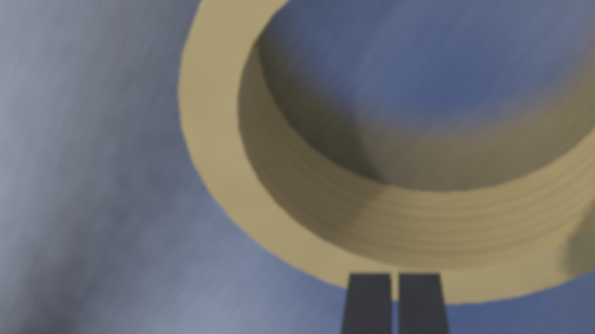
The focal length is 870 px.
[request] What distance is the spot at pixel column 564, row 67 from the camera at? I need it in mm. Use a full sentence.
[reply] The estimated depth of the spot at pixel column 564, row 67 from the camera is 173 mm.
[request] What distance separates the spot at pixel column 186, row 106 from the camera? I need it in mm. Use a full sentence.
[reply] From the lens, the spot at pixel column 186, row 106 is about 161 mm away.
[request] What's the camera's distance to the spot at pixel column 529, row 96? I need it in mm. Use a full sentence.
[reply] Looking through the camera, the spot at pixel column 529, row 96 is about 179 mm away.
